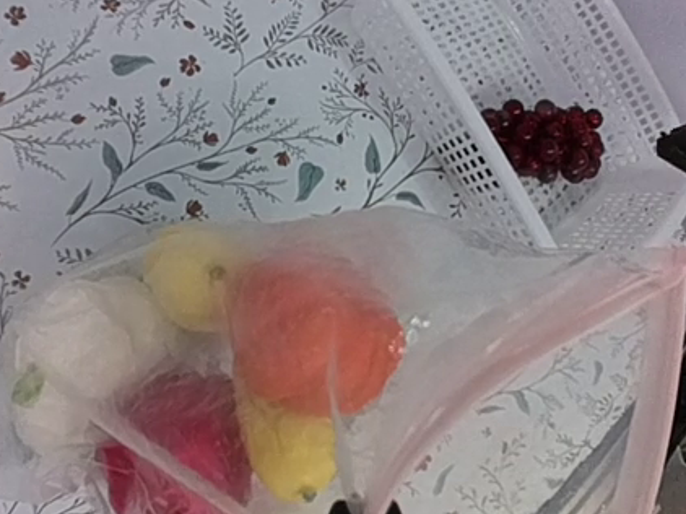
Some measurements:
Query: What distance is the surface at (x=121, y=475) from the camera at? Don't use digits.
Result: twenty-four centimetres
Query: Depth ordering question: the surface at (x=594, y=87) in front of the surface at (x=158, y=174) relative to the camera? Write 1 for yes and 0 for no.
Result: 0
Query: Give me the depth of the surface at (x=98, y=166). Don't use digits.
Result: thirty-five centimetres
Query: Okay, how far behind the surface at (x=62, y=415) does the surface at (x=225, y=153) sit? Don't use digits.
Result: fifteen centimetres
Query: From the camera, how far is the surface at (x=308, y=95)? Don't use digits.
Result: forty-two centimetres
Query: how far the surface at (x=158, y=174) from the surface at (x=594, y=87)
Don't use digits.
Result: forty-three centimetres
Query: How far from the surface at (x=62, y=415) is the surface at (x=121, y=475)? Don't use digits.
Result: four centimetres
